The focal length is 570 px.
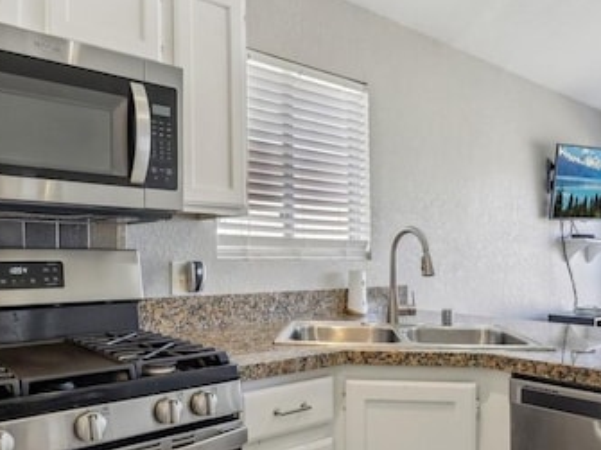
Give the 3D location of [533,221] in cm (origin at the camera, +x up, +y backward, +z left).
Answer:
(2, -411, -162)

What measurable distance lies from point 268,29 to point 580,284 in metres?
3.35

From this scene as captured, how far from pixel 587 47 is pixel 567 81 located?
50cm

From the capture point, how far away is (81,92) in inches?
58.6

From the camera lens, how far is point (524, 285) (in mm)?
3967

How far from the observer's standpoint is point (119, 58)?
1.57 metres

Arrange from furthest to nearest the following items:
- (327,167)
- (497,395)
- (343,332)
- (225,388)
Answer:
1. (327,167)
2. (343,332)
3. (497,395)
4. (225,388)

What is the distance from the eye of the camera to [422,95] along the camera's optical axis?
324 centimetres

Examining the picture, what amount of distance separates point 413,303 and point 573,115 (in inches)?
99.8

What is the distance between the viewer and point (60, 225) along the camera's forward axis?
1763 mm

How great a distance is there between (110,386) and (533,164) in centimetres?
367

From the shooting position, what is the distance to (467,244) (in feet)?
11.5

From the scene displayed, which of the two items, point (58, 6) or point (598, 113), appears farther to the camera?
point (598, 113)

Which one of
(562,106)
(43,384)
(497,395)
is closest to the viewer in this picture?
(43,384)

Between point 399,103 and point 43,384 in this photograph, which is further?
point 399,103

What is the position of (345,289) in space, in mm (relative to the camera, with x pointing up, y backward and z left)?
(-308, -2688, -206)

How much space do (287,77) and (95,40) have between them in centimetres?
108

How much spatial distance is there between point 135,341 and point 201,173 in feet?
1.97

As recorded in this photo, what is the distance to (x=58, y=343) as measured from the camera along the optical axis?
5.17ft

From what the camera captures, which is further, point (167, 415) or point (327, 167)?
point (327, 167)

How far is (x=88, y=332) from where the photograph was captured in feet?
5.57

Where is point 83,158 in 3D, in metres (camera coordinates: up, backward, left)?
(0.17, -1.48, 0.58)

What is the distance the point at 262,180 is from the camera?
2.44m
